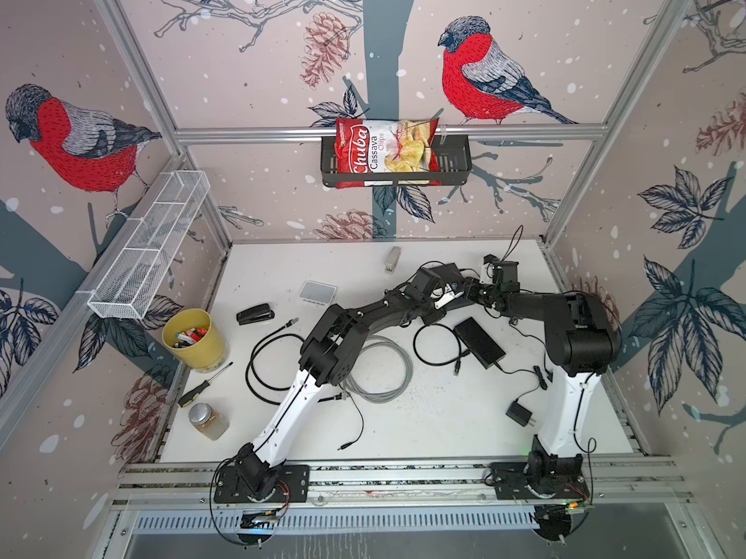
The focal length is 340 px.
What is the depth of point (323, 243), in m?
1.269
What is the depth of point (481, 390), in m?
0.887
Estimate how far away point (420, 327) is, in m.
1.002
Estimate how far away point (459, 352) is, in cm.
94.7
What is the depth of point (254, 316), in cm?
100.5
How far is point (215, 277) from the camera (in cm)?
120.0
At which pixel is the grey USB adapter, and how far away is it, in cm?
(393, 255), 114.7 cm
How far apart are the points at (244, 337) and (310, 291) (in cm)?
23.2
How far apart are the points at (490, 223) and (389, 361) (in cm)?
64.2
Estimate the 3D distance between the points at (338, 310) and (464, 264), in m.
0.657
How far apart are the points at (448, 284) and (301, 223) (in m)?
0.587
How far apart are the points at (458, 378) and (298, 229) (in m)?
0.739
